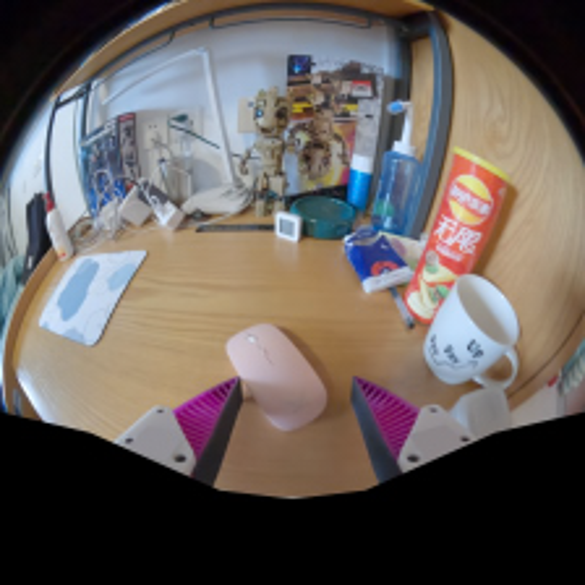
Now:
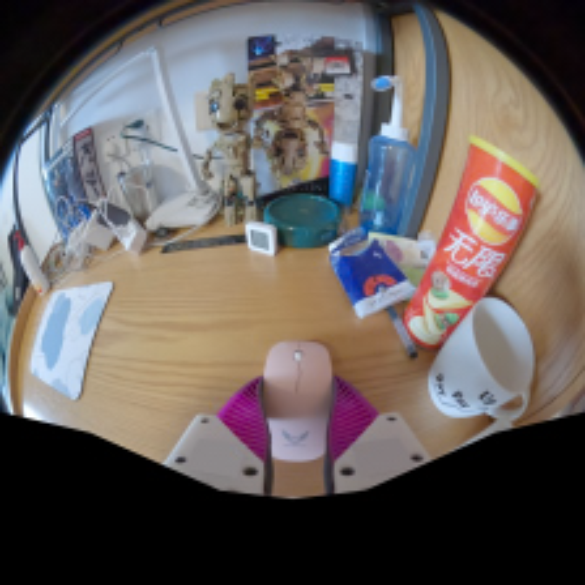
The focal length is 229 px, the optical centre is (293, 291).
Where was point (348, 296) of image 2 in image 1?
[358, 275]
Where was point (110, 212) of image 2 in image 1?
[151, 191]
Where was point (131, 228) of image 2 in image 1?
[170, 207]
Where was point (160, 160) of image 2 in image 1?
[199, 154]
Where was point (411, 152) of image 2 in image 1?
[417, 166]
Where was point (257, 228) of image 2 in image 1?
[285, 217]
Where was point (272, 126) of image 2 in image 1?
[303, 136]
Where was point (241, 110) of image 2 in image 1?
[281, 120]
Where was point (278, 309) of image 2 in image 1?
[298, 280]
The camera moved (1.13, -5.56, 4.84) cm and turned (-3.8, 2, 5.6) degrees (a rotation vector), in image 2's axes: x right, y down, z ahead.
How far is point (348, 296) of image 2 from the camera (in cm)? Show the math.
Match in image 1: (358, 275)
Lens distortion: small
Corrected for the turn = (358, 275) rotated by (3.8, -2, -5.6) degrees = (347, 254)
Parallax in y = 254 − 296 = -42 px
Pixels from centre = 254 − 291 = -37 px
Depth = (focal length × move down − pixels from centre × move ahead) / parallax = (229 × (-5.56) − (-37) × 4.84) / (-42) = (-1273.24 − (-179.08)) / (-42) = -1094.16 / (-42) = 26.1 cm
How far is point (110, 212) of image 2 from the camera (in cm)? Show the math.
Match in image 1: (151, 191)
Lens distortion: too large to triangulate
Depth by eye ≈ 29.9 cm
